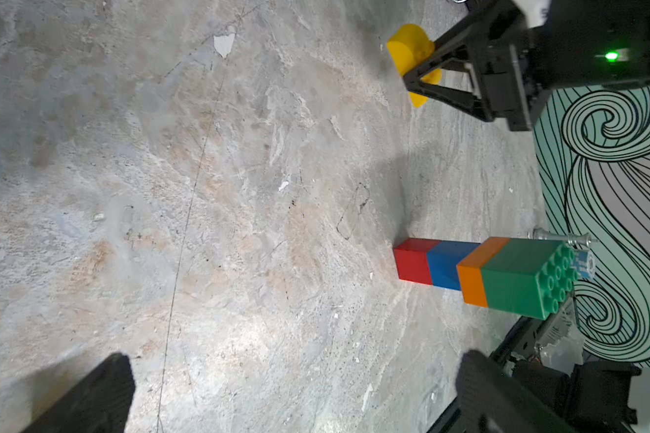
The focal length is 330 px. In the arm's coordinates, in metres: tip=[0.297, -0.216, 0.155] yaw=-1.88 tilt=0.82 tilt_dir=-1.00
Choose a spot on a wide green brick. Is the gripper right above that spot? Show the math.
Wide green brick: pixel (527, 283)
Spot straight below the gripper: (166, 284)
Offset right in the image ≈ 0.218 m
Offset up in the image ≈ -0.004 m
Image right, in the arm's axes = (cos(yaw), sin(yaw)) = (cos(-1.88), sin(-1.88)) = (-0.304, -0.953)
Image up, in the arm's axes = (-sin(yaw), cos(yaw)) = (0.953, -0.304)
Move = offset right × image right + offset up × image up = 0.218 × (-0.304, -0.953) + (-0.004) × (0.953, -0.304) = (-0.070, -0.207) m
Target = tip + move = (0.297, -0.216) + (-0.070, -0.207) = (0.227, -0.423) m
Length of the move = √((-0.070)² + (-0.207)²) = 0.219 m
Lined up (within 0.02 m)? 0.219 ≥ 0.02, so no
